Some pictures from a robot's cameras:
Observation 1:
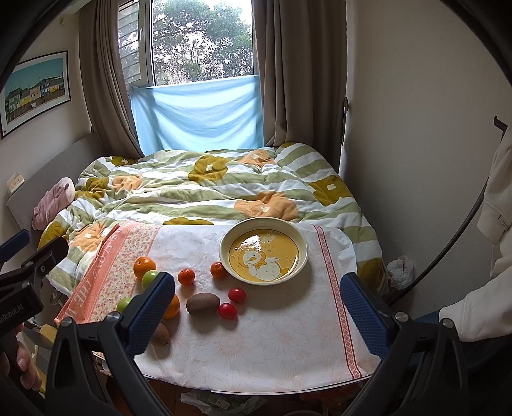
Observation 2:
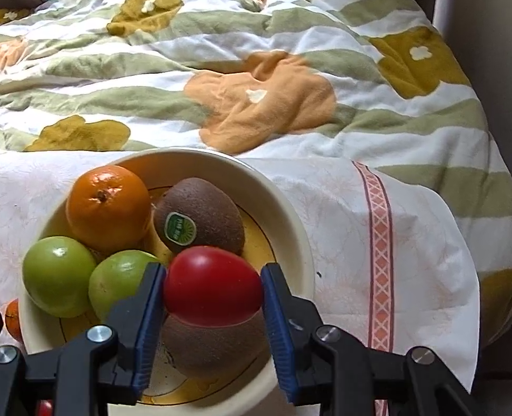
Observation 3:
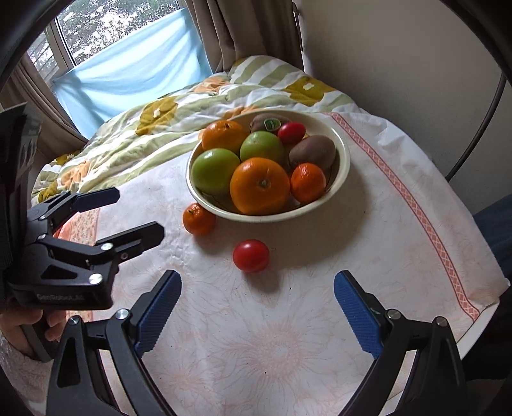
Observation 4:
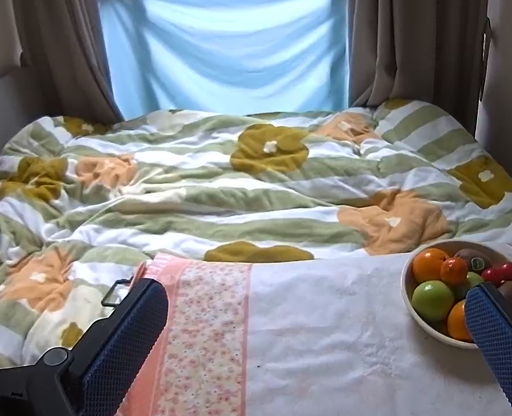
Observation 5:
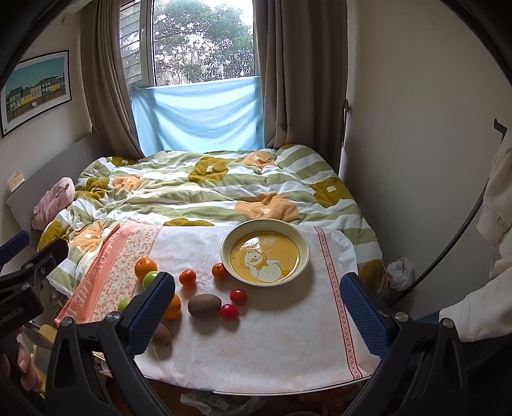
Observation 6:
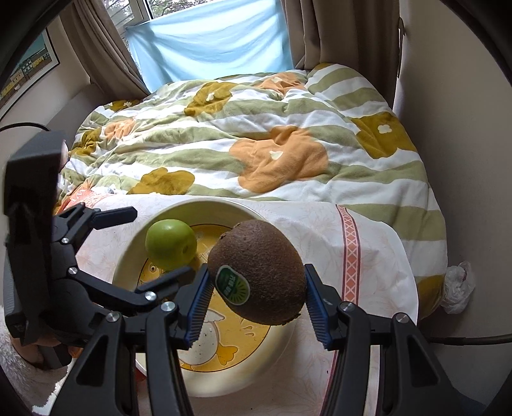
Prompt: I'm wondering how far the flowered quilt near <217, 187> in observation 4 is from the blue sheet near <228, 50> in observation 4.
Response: 0.819 m

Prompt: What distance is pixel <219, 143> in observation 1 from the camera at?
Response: 1.565 m

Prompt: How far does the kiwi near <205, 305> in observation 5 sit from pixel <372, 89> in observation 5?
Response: 1.301 m

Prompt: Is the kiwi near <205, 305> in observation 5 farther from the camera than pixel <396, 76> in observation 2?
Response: no

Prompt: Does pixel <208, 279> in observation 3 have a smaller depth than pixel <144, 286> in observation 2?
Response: no

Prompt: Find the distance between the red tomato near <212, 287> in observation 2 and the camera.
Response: 0.100 m

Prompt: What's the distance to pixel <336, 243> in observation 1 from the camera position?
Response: 0.461 m

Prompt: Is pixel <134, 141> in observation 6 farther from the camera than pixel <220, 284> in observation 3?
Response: yes

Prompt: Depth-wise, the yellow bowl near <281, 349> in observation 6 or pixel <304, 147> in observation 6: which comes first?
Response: the yellow bowl near <281, 349> in observation 6

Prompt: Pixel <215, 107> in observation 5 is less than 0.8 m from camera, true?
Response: no

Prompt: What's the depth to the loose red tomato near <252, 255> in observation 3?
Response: 0.170 m

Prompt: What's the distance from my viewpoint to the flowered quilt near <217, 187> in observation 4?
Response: 1.001 m

